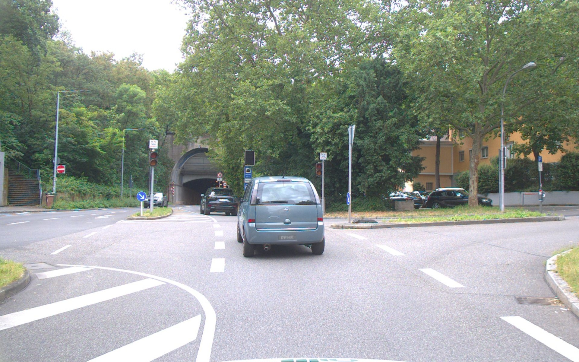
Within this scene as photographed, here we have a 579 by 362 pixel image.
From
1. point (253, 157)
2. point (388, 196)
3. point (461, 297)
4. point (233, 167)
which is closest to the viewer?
point (461, 297)

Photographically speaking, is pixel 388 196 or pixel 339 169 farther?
pixel 388 196

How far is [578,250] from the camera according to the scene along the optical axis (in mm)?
9289

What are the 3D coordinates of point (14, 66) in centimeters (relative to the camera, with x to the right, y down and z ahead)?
(-2622, -992, 4555)

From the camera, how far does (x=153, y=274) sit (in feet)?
27.0

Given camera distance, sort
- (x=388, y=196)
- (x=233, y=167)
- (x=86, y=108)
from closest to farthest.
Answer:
(x=388, y=196) < (x=233, y=167) < (x=86, y=108)

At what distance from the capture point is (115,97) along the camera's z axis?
58568 millimetres

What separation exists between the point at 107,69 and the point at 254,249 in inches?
2428

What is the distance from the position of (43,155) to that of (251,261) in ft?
134

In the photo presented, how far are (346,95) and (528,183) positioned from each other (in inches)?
871

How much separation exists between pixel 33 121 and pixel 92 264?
42.5m

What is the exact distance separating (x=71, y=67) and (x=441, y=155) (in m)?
44.7

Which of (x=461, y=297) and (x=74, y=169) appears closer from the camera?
(x=461, y=297)

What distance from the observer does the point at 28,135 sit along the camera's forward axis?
44278mm

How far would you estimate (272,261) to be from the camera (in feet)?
30.7

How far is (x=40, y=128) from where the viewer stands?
149 ft

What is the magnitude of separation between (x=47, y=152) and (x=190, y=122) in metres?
13.0

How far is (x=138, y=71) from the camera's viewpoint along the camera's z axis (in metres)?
64.1

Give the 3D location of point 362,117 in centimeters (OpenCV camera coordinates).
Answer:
(392, -330, 2793)

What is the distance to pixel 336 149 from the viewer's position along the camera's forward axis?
29.0 metres

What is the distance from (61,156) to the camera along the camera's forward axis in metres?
41.6

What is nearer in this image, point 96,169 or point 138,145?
point 96,169

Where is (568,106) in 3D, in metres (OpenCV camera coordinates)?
(14.90, -3.72, 26.40)
